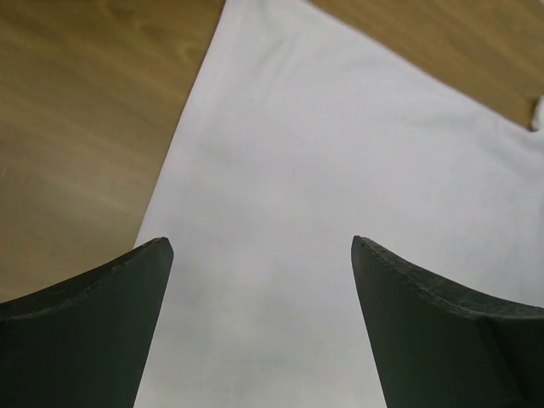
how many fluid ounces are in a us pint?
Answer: 16 fluid ounces
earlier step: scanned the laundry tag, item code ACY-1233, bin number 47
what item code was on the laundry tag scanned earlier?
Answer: ACY-1233
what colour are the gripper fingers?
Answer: black or very dark grey
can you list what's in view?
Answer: a cloth, a wood-look surface and two gripper fingers
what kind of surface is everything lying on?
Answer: a brown wood-grain surface
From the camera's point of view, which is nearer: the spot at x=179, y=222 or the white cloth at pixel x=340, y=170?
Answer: The spot at x=179, y=222
